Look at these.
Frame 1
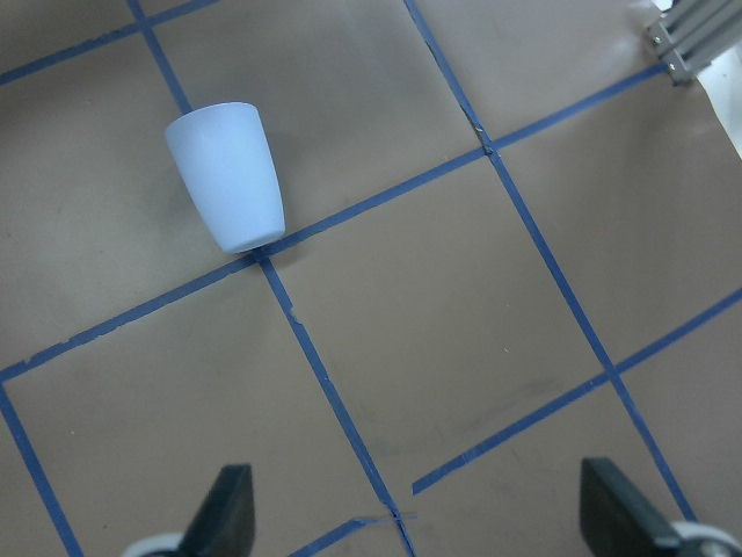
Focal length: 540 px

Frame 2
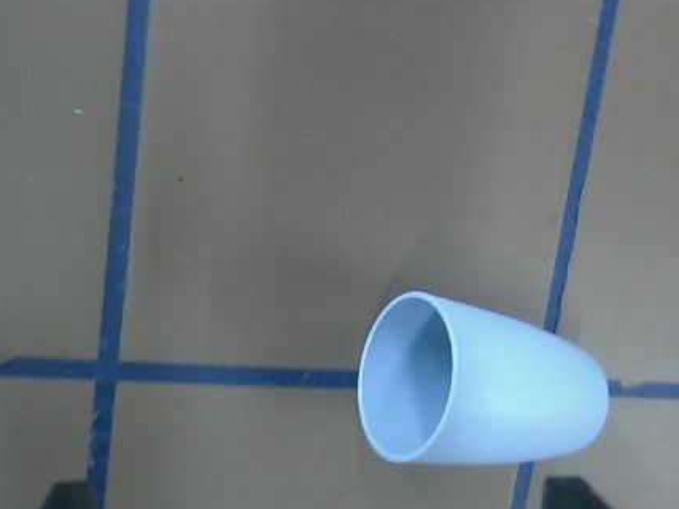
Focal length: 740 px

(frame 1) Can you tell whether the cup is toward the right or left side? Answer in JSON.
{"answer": "left"}
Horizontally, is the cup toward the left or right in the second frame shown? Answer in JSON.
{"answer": "right"}
